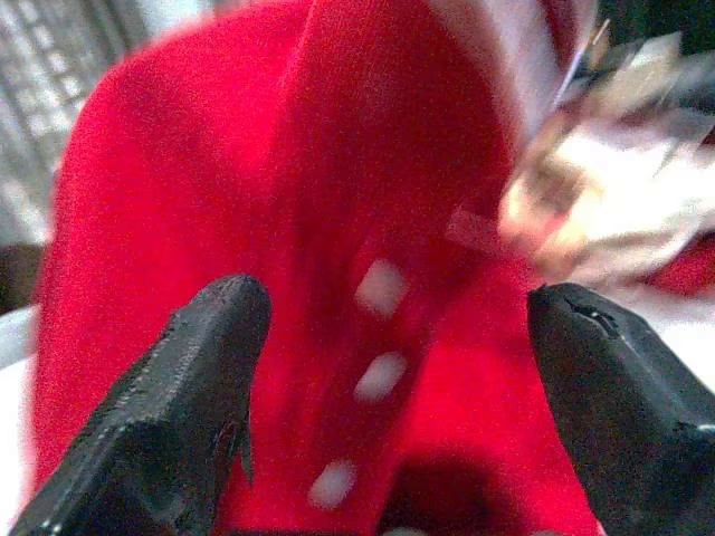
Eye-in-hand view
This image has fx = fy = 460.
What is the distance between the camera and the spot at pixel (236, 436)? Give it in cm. 7.9 centimeters
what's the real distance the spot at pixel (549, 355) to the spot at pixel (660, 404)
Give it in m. 0.031 meters
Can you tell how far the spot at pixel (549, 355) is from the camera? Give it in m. 0.091 meters
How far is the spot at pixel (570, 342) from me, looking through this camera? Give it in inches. 3.2 inches
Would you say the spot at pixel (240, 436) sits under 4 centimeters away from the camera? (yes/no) No
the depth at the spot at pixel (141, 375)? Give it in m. 0.065 meters
